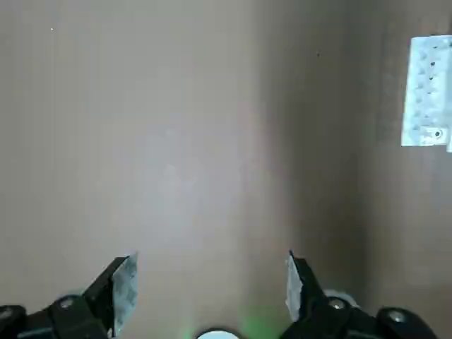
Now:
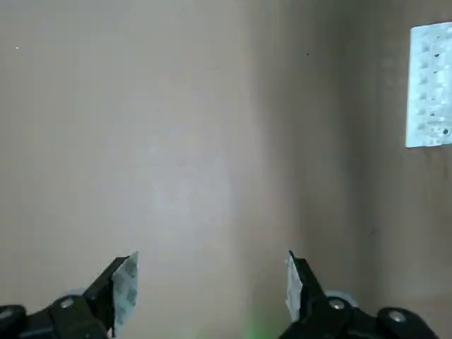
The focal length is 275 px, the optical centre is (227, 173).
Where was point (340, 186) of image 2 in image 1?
[340, 178]
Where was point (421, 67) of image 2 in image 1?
[419, 73]
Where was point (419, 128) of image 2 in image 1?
[413, 129]
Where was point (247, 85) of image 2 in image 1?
[261, 79]
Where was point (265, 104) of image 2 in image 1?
[276, 97]
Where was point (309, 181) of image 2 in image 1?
[312, 172]
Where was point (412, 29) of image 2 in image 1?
[412, 39]
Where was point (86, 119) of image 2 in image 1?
[110, 101]
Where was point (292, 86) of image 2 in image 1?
[302, 83]
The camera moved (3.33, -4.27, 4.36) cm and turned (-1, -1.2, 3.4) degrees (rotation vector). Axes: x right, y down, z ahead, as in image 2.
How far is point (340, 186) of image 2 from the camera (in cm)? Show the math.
In image 1: (340, 178)
Lens distortion: small
With the camera's turn undone = (340, 178) rotated by (1, 1.2, -3.4) degrees = (347, 166)
Shift in y = 166 − 186 = -20 px
Pixels from centre = 166 − 173 = -7 px
Depth = (focal length × move down − pixels from centre × move ahead) ÷ shift = (275 × (-4.27) − (-7) × 4.36) ÷ (-20) = (-1174.25 − (-30.52)) ÷ (-20) = -1143.73 ÷ (-20) = 57.2 cm
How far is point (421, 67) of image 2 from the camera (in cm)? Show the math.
In image 1: (419, 73)
Lens distortion: small
With the camera's turn undone = (419, 73) rotated by (1, 1.2, -3.4) degrees = (422, 54)
Shift in y = 54 − 67 = -13 px
Pixels from centre = 54 − 173 = -119 px
Depth = (focal length × move down − pixels from centre × move ahead) ÷ shift = (275 × (-4.27) − (-119) × 4.36) ÷ (-13) = (-1174.25 − (-518.84)) ÷ (-13) = -655.41 ÷ (-13) = 50.4 cm
